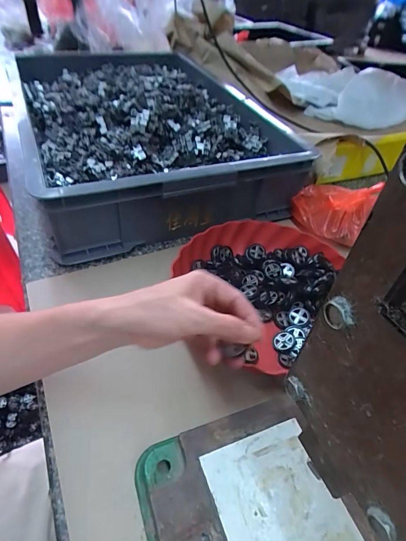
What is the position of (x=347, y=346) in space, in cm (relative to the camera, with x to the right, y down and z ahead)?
(5.1, 2.7, 12.0)

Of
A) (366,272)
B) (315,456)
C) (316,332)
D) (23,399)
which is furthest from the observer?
(23,399)

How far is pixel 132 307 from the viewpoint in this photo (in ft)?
0.911

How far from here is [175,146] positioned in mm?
636

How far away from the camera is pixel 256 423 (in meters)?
0.310

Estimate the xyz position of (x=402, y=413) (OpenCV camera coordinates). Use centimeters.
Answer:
(6.1, 4.4, 10.5)

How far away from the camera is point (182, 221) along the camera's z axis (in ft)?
1.708

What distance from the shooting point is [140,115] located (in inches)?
24.17

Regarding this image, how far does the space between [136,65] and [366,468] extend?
2.740ft

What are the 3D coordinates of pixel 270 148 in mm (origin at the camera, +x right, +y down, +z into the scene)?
(120, -218, 609)

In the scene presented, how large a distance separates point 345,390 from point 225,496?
18.6 centimetres

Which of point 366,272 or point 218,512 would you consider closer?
point 366,272

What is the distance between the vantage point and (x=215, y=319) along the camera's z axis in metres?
0.278

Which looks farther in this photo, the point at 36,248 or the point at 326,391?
the point at 36,248

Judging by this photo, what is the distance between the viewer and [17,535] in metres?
0.413

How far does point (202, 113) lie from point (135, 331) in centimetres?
53.6

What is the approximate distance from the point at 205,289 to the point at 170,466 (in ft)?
0.507

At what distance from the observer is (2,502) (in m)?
0.421

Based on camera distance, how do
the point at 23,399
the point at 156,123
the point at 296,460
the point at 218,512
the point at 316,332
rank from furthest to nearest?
the point at 23,399 → the point at 156,123 → the point at 296,460 → the point at 218,512 → the point at 316,332

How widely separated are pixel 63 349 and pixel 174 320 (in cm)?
10.6

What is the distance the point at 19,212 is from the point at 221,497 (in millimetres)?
501

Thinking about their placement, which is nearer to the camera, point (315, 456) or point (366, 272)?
point (366, 272)

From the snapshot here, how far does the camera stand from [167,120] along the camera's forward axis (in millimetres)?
642
